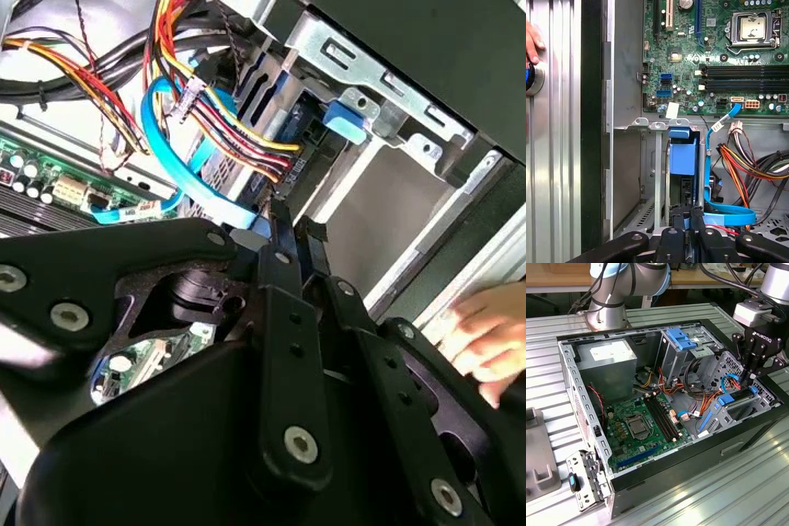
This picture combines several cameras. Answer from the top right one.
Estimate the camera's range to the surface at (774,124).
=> around 30.6 cm
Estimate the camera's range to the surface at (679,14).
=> around 32.3 cm
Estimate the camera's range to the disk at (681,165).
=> around 18.7 cm
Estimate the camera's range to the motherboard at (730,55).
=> around 30.8 cm
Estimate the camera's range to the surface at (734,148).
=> around 31.7 cm
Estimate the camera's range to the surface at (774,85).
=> around 29.1 cm
